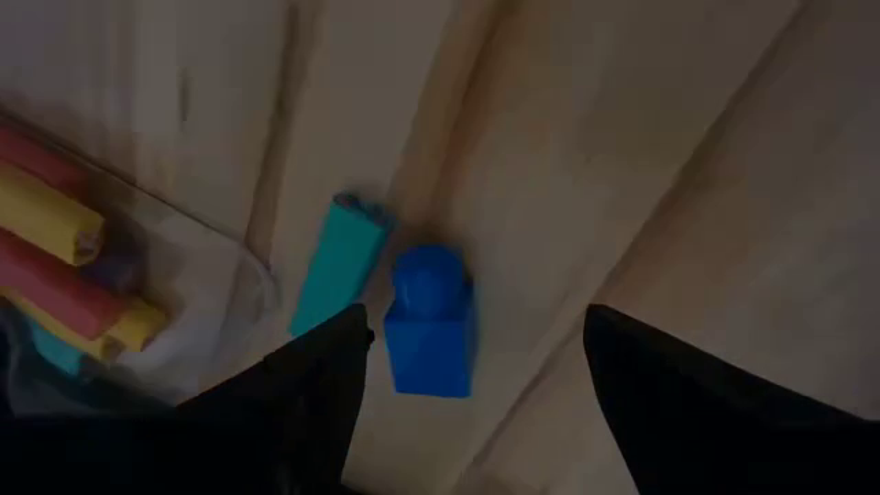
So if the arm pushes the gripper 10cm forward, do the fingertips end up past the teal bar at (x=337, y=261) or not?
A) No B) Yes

B) Yes

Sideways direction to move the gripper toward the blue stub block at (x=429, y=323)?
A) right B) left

B) left

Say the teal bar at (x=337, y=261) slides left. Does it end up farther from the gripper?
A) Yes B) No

A) Yes

